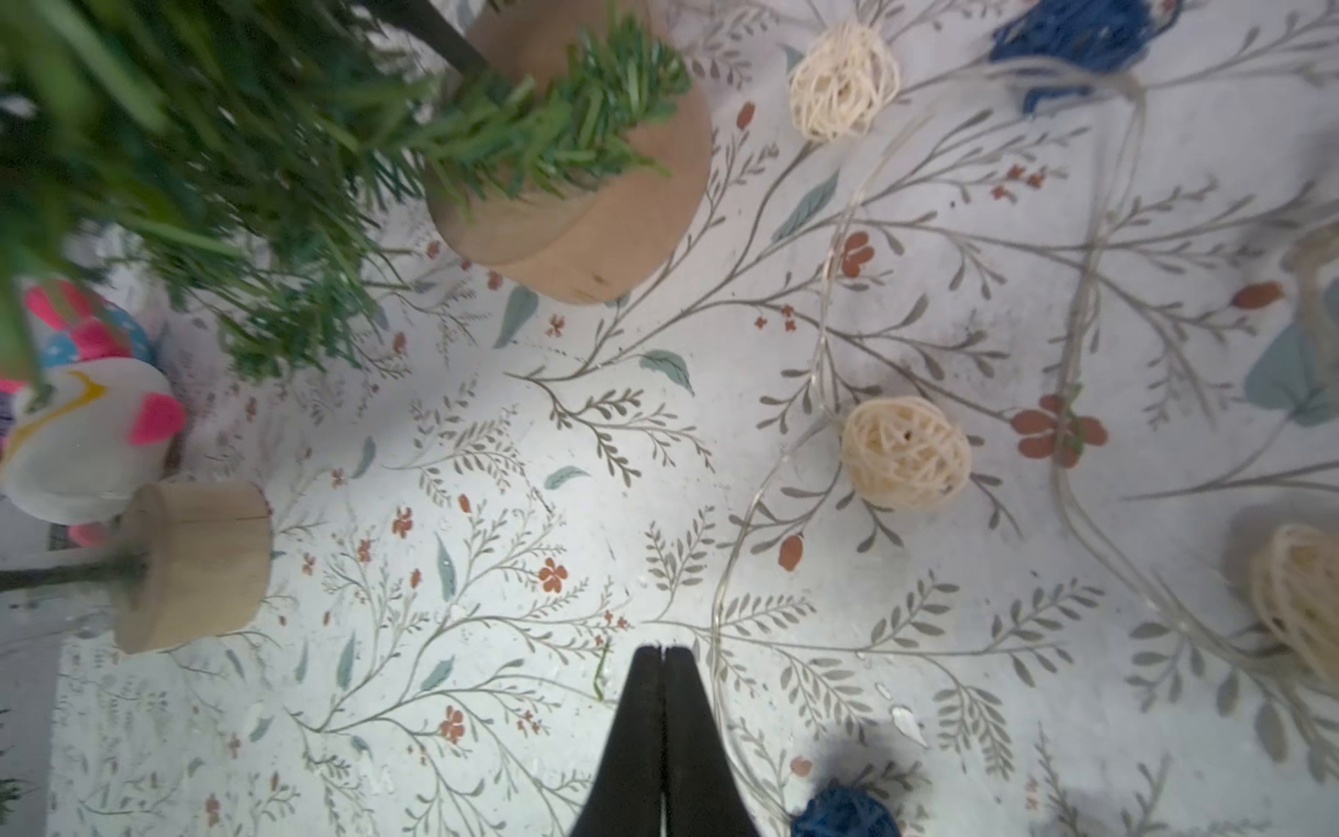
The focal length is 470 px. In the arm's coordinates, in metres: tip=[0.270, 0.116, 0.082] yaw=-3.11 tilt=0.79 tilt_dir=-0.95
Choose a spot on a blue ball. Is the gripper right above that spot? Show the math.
Blue ball: pixel (844, 812)
Going straight down, the gripper lands at: (773, 604)
Offset right in the image ≈ 0.022 m
Offset up in the image ≈ -0.048 m
Image right, in the arm's axes = (cos(yaw), sin(yaw)) = (cos(-3.11), sin(-3.11)) = (-1.000, -0.032)
Image up, in the arm's axes = (-sin(yaw), cos(yaw)) = (0.032, -1.000)
Move = offset right × image right + offset up × image up = 0.022 × (-1.000, -0.032) + (-0.048) × (0.032, -1.000) = (-0.024, 0.047) m
Goal = tip + move = (0.270, 0.116) + (-0.024, 0.047) = (0.246, 0.163) m
Length of the move = √((-0.024)² + 0.047²) = 0.053 m
Lined up (within 0.02 m)? 0.053 ≥ 0.02, so no
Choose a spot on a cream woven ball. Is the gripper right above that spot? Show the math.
Cream woven ball: pixel (904, 448)
Going straight down, the gripper lands at: (773, 604)
Offset right in the image ≈ 0.043 m
Offset up in the image ≈ 0.046 m
Image right, in the arm's axes = (cos(yaw), sin(yaw)) = (cos(-3.11), sin(-3.11)) = (-1.000, -0.032)
Image up, in the arm's axes = (-sin(yaw), cos(yaw)) = (0.032, -1.000)
Move = offset right × image right + offset up × image up = 0.043 × (-1.000, -0.032) + 0.046 × (0.032, -1.000) = (-0.042, -0.047) m
Goal = tip + move = (0.270, 0.116) + (-0.042, -0.047) = (0.228, 0.069) m
Length of the move = √((-0.042)² + (-0.047)²) = 0.063 m
Lined up (within 0.02 m)? 0.063 ≥ 0.02, so no
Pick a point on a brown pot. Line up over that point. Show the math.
Brown pot: pixel (579, 248)
Going straight down, the gripper lands at: (773, 604)
Offset right in the image ≈ -0.052 m
Offset up in the image ≈ 0.114 m
Image right, in the arm's axes = (cos(yaw), sin(yaw)) = (cos(-3.11), sin(-3.11)) = (-1.000, -0.032)
Image up, in the arm's axes = (-sin(yaw), cos(yaw)) = (0.032, -1.000)
Move = offset right × image right + offset up × image up = -0.052 × (-1.000, -0.032) + 0.114 × (0.032, -1.000) = (0.056, -0.112) m
Goal = tip + move = (0.270, 0.116) + (0.056, -0.112) = (0.326, 0.004) m
Length of the move = √(0.056² + (-0.112)²) = 0.125 m
Lined up before moving (within 0.02 m)? 0.125 ≥ 0.02, so no
